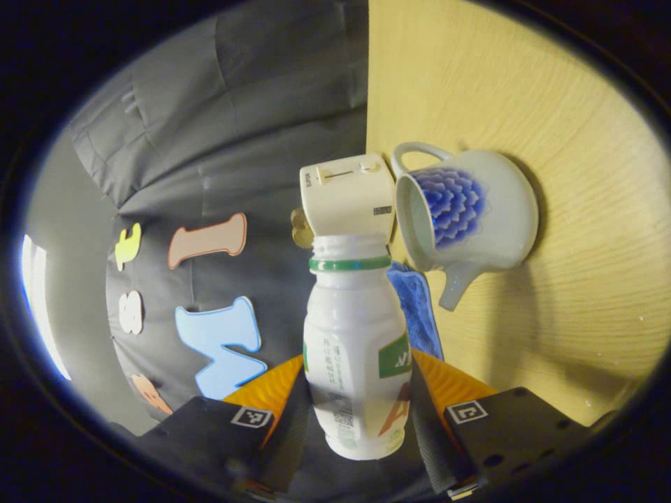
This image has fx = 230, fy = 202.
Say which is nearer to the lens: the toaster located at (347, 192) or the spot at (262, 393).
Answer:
the spot at (262, 393)
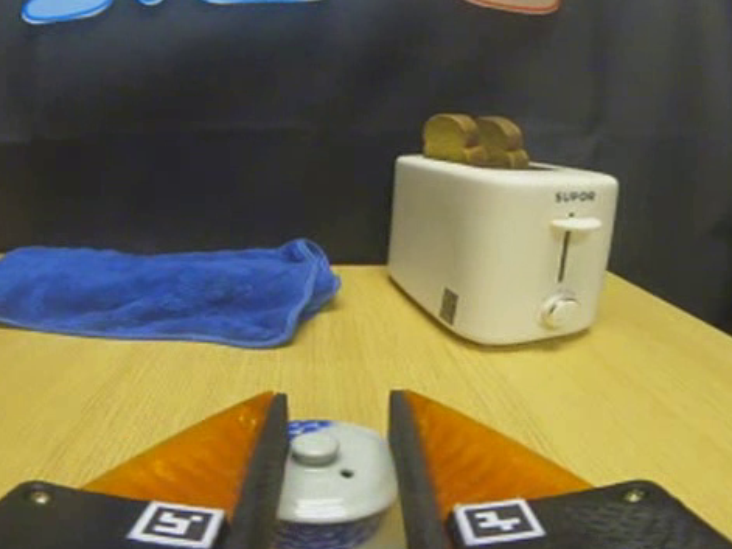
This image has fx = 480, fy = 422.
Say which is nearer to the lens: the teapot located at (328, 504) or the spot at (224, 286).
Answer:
the teapot located at (328, 504)
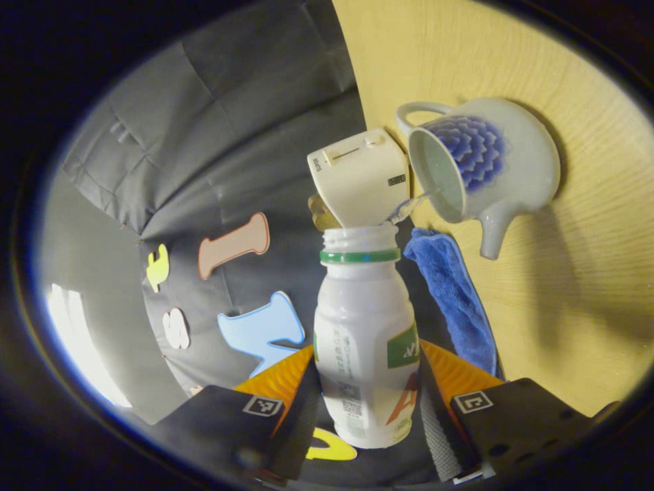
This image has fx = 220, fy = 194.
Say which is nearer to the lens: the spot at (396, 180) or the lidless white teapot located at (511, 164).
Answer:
the lidless white teapot located at (511, 164)
